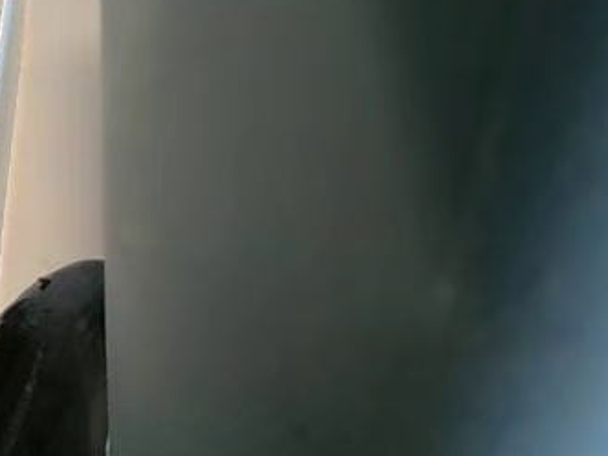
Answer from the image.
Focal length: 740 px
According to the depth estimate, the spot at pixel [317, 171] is 5.3cm from the camera.
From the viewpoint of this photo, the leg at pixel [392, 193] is 5.3cm away.
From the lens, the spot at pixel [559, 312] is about 5.5cm away.
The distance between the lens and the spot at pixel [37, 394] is 6.3cm.
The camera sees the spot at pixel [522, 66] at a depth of 4.6cm.
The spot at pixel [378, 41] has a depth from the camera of 4.6cm.
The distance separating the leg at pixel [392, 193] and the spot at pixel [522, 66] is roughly 1.2cm.
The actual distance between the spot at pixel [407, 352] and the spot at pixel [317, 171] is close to 1.6cm.
